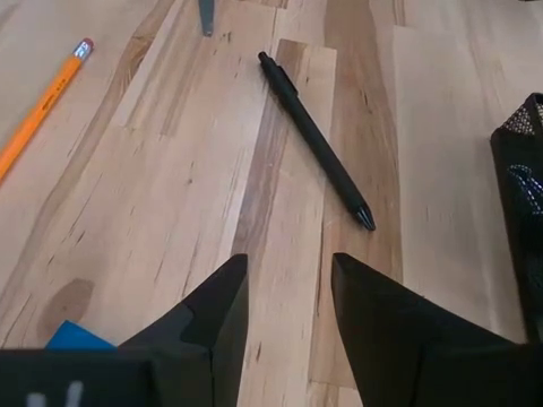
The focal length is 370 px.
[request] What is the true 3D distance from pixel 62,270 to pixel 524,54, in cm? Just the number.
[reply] 36.3
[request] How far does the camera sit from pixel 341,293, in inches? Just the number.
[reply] 3.7
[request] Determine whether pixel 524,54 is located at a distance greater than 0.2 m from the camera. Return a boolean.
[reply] true
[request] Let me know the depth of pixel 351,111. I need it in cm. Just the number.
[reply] 24.3
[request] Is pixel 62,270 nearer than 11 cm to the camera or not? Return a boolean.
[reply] false
